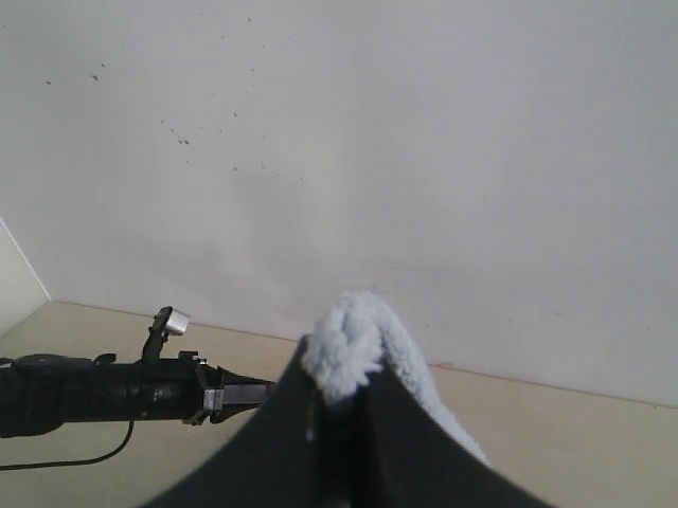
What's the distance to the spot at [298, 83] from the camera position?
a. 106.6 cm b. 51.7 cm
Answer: b
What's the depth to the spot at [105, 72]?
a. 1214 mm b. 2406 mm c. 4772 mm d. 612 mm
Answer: d
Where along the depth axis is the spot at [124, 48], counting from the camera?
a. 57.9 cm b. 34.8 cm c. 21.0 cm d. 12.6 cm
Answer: a
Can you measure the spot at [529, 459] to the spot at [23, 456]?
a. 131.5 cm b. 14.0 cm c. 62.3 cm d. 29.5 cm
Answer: c
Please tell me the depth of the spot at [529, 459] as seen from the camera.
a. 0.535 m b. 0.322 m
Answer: a
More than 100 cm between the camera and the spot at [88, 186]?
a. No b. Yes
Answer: a
